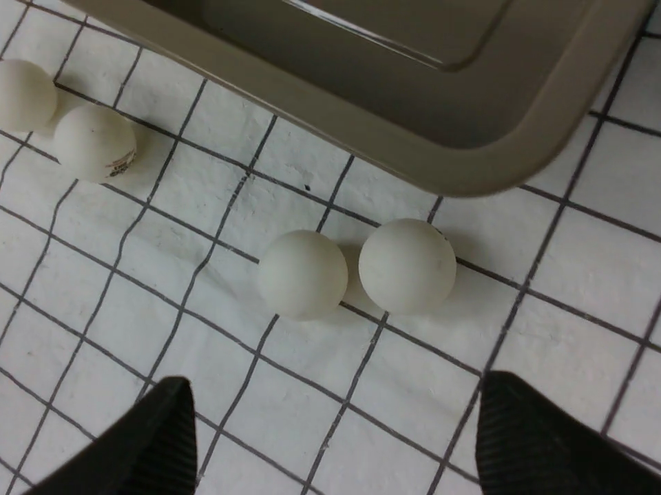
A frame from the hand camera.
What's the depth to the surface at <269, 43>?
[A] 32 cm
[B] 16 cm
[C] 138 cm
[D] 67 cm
[A]
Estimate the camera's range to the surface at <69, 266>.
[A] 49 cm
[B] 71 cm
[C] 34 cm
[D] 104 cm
[C]
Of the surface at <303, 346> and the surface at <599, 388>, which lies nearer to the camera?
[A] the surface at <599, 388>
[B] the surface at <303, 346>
[A]
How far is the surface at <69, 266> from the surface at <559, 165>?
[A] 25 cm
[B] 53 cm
[A]
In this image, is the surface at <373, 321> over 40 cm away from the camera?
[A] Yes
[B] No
[B]
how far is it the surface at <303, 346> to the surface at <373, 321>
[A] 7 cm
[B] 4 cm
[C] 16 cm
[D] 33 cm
[B]
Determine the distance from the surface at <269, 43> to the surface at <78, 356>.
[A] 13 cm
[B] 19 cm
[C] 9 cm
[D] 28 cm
[B]
